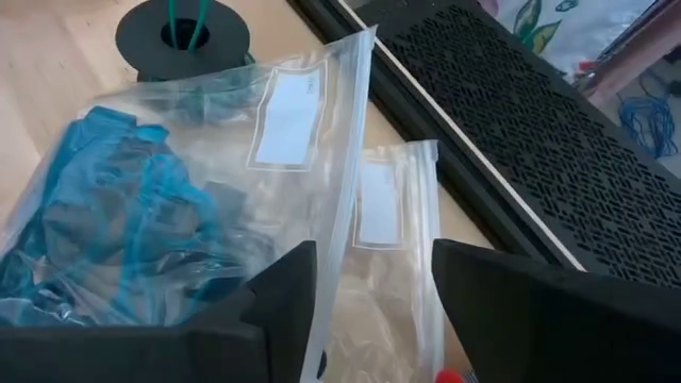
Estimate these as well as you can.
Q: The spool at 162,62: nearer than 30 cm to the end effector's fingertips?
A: Yes.
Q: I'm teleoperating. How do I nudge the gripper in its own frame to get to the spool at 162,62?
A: Left: 10.4 cm / up: 5.7 cm / forward: 9.3 cm.
